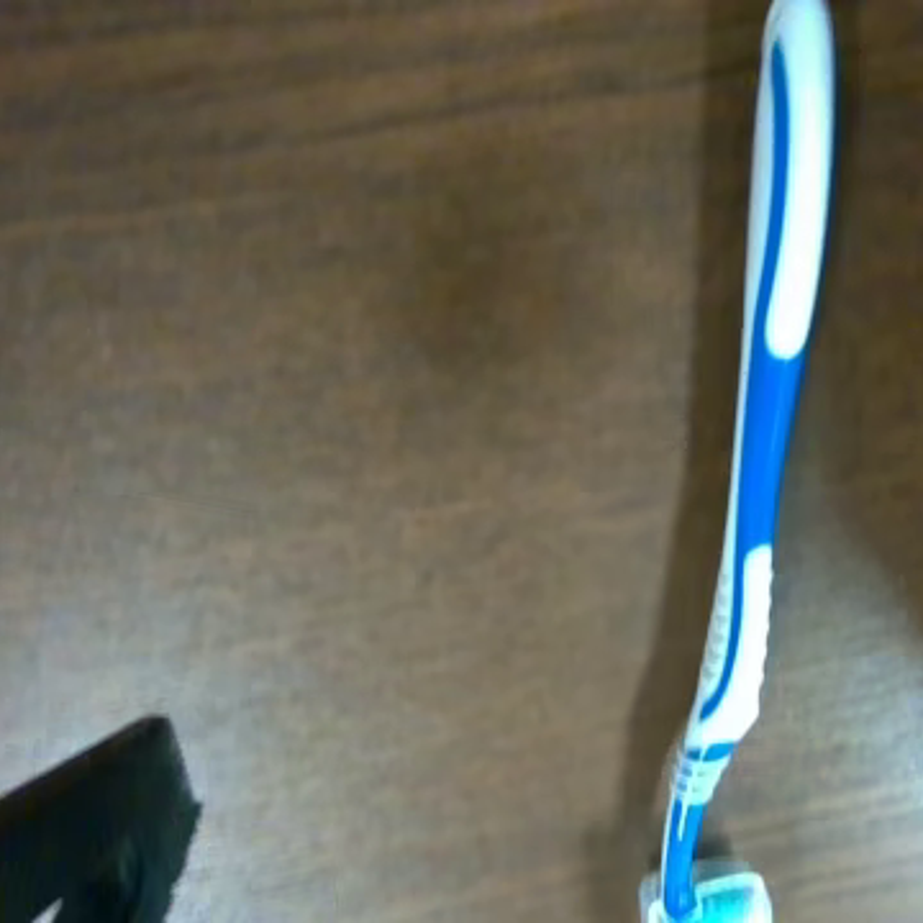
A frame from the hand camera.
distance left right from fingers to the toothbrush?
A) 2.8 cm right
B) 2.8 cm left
A
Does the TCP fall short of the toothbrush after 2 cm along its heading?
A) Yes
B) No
A
